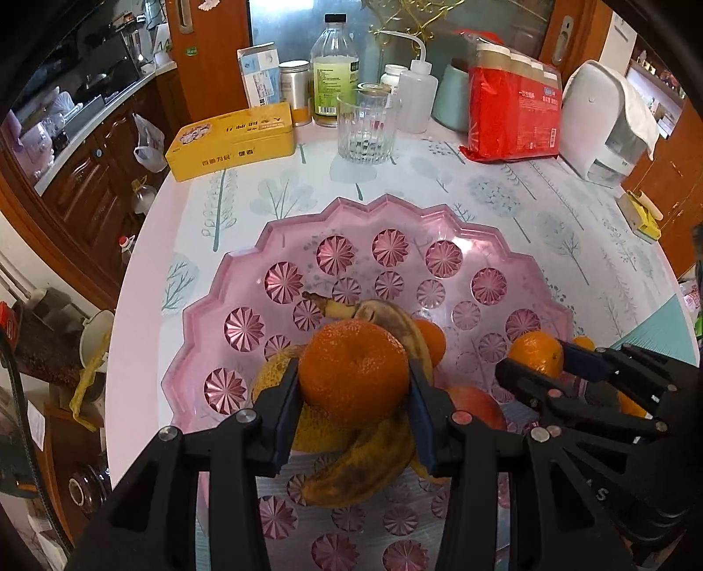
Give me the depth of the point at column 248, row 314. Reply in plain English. Relative to the camera, the point at column 248, row 314 sits at a depth of 0.175 meters.
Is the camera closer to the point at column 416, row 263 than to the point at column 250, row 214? yes
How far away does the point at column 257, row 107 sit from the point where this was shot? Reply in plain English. The point at column 257, row 107 lies at roughly 0.328 meters from the camera.
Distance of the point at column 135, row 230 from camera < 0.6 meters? no
